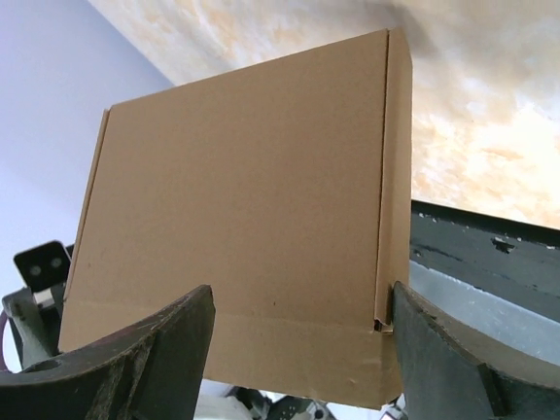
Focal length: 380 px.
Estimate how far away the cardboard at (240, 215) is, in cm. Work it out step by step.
Real size ≈ 14.0 cm
Edges: (229, 382), (250, 67)
Size in the image = √((250 − 229)² + (382 − 67)²) = 316 px
Distance from the camera = focal length × real size / size in the image = 380 × 14.0 / 316 = 16.8 cm
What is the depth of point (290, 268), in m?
0.150
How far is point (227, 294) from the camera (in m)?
0.159
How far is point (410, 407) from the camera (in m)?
0.112
